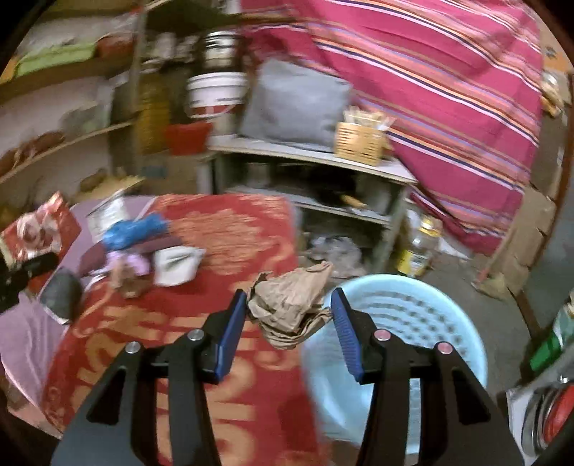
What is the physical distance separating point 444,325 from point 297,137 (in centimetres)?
76.6

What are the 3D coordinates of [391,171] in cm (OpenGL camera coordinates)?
(34.8, 21.4, -67.0)

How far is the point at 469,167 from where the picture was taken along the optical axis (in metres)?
0.809

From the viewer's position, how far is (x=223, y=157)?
0.845m

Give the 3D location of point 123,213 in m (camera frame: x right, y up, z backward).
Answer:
(-0.310, 0.040, -0.331)

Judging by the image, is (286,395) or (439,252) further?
(439,252)

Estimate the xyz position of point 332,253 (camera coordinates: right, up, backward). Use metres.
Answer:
(0.195, -0.081, -0.961)

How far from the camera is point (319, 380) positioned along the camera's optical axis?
170 mm

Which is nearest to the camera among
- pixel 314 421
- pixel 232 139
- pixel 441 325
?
pixel 314 421

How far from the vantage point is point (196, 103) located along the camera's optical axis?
2.835 feet

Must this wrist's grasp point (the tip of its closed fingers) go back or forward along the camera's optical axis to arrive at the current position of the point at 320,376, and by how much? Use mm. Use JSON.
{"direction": "forward", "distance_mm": 45}

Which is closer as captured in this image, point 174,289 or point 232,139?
point 174,289

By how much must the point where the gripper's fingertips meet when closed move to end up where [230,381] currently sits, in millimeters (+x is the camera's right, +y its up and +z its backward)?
(-56, -102, -42)

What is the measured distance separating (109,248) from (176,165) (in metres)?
0.575

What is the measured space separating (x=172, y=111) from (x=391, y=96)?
3.519ft

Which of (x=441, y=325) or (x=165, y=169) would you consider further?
(x=165, y=169)

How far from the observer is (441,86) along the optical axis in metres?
0.679

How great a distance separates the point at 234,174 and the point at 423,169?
2.984 feet

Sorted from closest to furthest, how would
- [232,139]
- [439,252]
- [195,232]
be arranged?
[195,232]
[232,139]
[439,252]

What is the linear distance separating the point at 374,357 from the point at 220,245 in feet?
1.057

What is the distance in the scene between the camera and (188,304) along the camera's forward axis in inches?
9.62

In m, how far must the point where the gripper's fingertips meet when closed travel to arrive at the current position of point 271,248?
0.224

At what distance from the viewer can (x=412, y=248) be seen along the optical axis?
3.082ft

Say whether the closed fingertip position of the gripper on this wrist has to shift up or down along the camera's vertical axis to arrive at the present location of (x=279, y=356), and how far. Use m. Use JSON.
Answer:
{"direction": "down", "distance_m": 0.086}

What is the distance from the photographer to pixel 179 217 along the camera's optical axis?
0.423 metres

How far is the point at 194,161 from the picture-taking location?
2.332ft

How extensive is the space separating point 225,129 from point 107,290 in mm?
933
